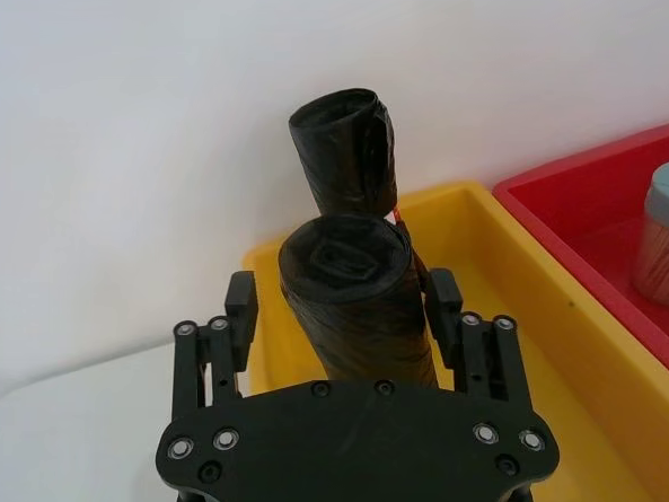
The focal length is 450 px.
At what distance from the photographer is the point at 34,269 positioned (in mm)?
321

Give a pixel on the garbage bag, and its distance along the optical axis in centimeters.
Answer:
[357, 301], 14.9 centimeters

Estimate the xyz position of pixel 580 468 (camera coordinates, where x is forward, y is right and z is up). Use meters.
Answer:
(0.229, 0.126, -0.112)

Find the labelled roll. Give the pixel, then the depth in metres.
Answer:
(345, 143), 0.231 metres

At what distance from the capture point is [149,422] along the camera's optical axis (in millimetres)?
327

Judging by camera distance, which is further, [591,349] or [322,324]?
[591,349]

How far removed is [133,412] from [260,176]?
0.204 metres

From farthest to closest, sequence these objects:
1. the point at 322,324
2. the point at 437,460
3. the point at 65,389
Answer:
the point at 65,389
the point at 322,324
the point at 437,460

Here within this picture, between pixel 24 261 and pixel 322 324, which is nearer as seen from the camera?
pixel 322 324

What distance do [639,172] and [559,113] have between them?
8.4 cm

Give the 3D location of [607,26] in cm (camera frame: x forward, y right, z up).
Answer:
(29.2, 18.0, 14.8)

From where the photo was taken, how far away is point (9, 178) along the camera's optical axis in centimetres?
27.6

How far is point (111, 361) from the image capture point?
1.251ft

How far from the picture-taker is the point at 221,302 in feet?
1.260

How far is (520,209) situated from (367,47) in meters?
0.146

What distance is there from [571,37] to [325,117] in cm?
17.7

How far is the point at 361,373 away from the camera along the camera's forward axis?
167 mm

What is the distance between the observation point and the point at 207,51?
25.5 centimetres

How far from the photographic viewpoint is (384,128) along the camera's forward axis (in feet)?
0.761
